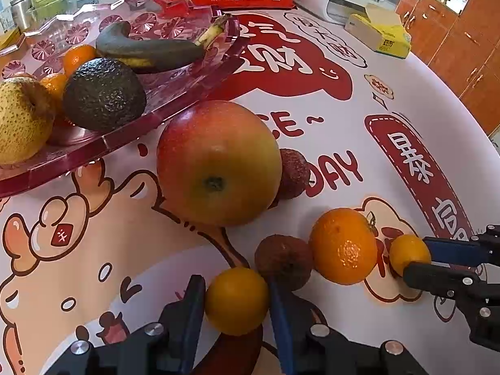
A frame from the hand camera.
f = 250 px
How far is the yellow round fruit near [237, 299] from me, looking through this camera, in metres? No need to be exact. The depth of the yellow round fruit near [237, 299] is 0.11 m.
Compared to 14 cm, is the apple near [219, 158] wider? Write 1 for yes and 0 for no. 0
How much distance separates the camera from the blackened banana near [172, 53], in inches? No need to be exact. The blackened banana near [172, 53] has a depth from the camera of 6 in.
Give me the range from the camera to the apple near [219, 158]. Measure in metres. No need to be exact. From the lens, the apple near [219, 158] is about 0.11 m away.
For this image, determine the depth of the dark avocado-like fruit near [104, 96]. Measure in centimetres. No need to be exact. Along the camera's viewing axis, the dark avocado-like fruit near [104, 96] is 13 cm out.
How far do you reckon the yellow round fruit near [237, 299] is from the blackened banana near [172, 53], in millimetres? The distance of the yellow round fruit near [237, 299] from the blackened banana near [172, 53] is about 171 mm.
